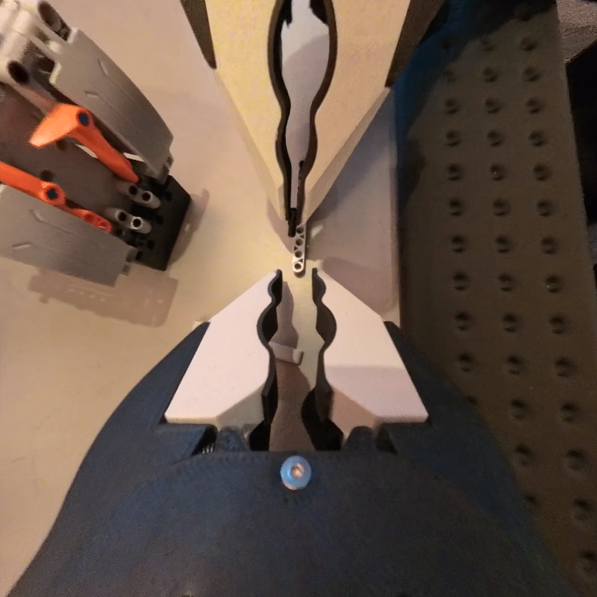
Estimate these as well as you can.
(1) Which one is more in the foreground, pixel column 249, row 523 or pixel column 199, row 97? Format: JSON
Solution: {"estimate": "pixel column 249, row 523"}
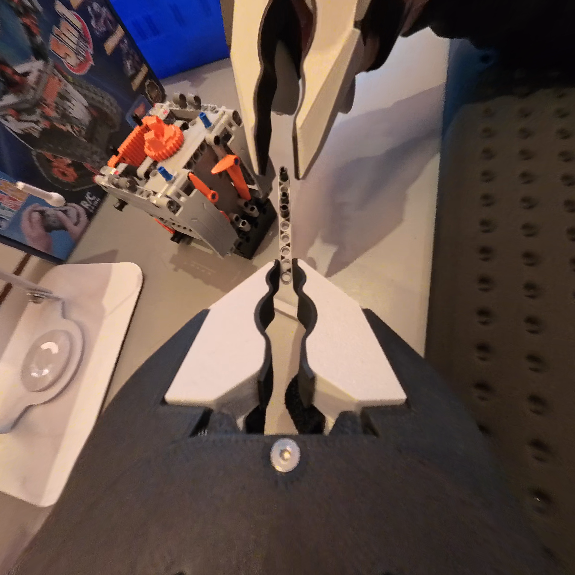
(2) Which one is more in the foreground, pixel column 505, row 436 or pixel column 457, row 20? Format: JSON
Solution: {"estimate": "pixel column 505, row 436"}
